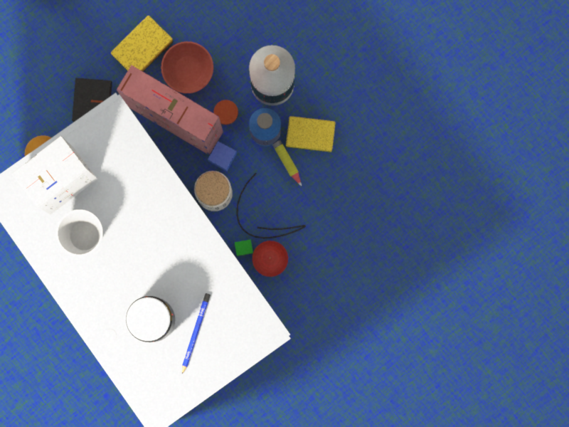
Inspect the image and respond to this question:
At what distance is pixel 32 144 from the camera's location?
3836mm

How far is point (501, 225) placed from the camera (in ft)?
12.75

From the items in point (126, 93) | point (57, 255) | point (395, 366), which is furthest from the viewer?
point (395, 366)

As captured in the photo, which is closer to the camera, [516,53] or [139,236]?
[139,236]

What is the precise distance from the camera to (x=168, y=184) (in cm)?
328.6

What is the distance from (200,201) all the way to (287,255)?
8.45 inches

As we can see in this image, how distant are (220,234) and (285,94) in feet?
1.06

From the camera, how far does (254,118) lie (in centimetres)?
375.3

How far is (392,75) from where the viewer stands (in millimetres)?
3907

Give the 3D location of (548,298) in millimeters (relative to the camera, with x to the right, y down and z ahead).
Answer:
(536, 172, 3877)

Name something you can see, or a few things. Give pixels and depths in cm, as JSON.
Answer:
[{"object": "pencil", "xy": [195, 331], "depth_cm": 326.0}, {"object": "cube", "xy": [222, 156], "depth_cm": 385.2}]

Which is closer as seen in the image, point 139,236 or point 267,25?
point 139,236

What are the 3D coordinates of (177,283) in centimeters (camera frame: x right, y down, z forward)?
(-18.3, 12.0, 327.5)

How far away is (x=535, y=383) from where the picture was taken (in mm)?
3866

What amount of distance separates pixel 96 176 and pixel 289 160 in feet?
2.23

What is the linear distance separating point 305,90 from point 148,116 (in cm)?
33.0

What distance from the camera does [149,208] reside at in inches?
129.26

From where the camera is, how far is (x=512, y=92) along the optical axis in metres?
3.90
